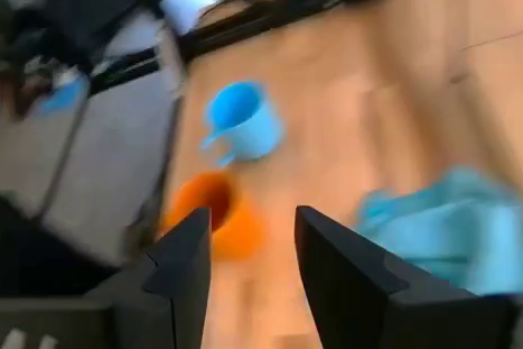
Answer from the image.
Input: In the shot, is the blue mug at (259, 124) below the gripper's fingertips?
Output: no
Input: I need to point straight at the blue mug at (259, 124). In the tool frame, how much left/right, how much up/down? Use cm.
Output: right 3.8cm / down 7.5cm
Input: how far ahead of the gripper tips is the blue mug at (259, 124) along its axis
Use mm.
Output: 383mm
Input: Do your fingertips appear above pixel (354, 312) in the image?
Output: yes
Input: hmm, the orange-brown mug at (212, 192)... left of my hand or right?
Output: left
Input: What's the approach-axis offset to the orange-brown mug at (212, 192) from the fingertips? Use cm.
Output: 32.9cm
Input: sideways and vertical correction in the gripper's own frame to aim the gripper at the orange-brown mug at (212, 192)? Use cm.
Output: left 2.5cm / down 15.1cm
